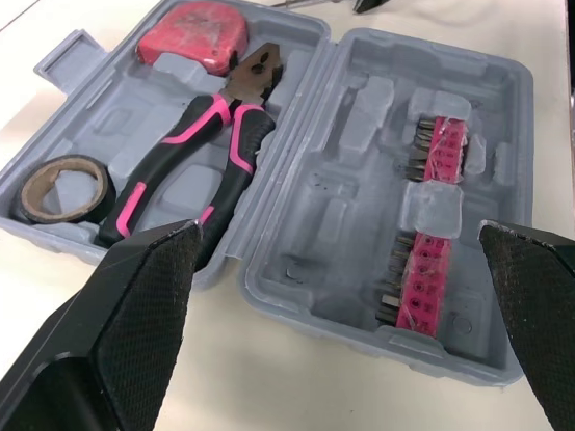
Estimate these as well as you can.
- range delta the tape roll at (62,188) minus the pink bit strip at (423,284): 3.2 centimetres.
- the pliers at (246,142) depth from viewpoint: 21.6 centimetres.
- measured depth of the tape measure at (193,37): 25.5 centimetres.
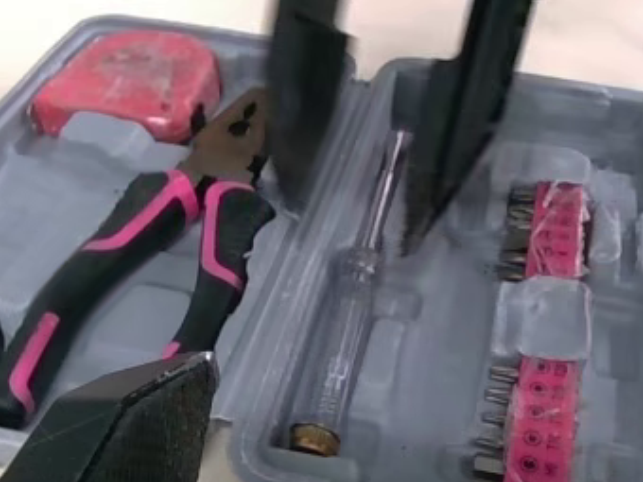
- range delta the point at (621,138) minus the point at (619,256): 5.0 centimetres.
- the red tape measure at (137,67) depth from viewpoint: 30.4 centimetres.
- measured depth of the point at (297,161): 22.0 centimetres.
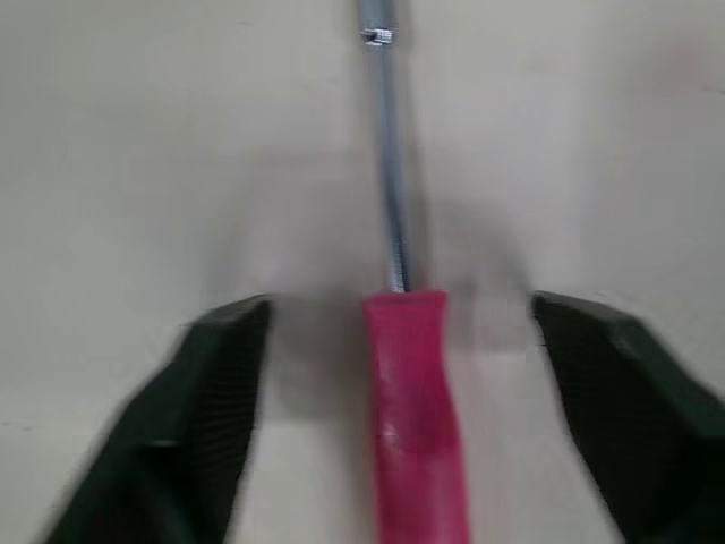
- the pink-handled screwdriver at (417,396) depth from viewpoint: 8.8 centimetres.
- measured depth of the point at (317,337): 10.0 centimetres.
